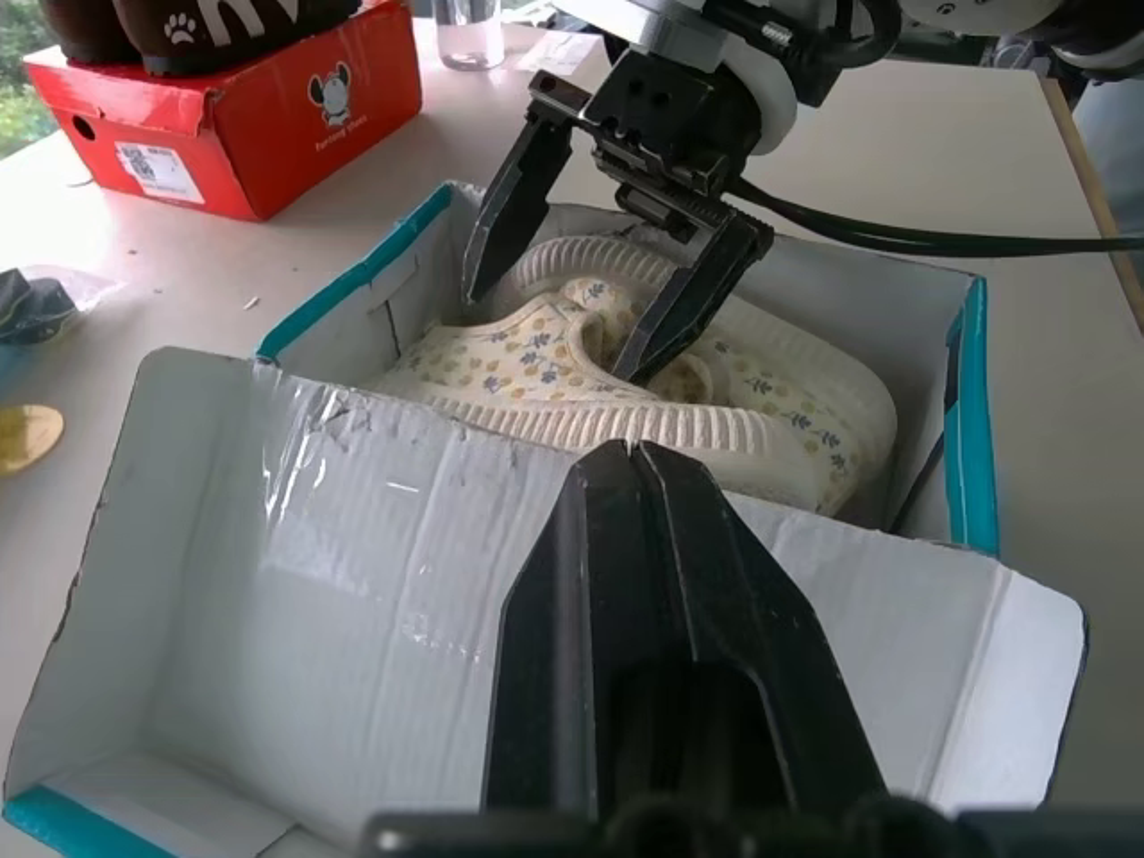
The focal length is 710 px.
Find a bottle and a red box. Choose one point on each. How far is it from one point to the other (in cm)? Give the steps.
Bottle: at (471, 40), depth ≈ 65.2 cm
Red box: at (233, 143), depth ≈ 42.9 cm
Offset in the image plane ≈ 22.1 cm
Depth offset = 65.2 - 42.9 = 22.3 cm
Straight-line distance = sqrt(offset in the image plane^2 + depth offset^2) = sqrt(22.1^2 + 22.3^2) = 31.4 cm
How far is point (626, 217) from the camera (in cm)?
28.7
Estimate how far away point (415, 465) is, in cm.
20.7
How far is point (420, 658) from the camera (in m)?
0.204
